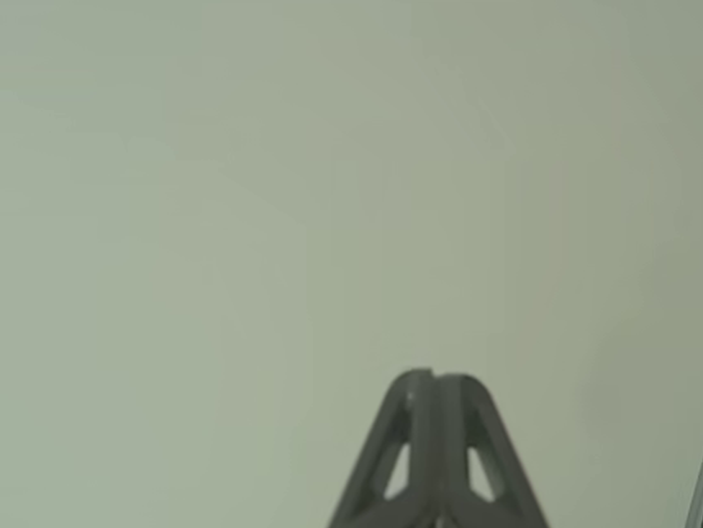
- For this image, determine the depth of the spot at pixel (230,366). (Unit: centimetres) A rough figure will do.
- 79 cm
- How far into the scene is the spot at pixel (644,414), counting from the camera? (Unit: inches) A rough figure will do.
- 33 in
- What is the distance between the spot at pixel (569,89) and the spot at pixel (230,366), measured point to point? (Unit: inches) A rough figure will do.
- 16 in
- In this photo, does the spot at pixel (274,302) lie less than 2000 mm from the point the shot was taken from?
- yes
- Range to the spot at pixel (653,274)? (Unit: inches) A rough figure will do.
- 30 in
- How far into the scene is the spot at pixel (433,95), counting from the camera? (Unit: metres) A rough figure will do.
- 0.68 m
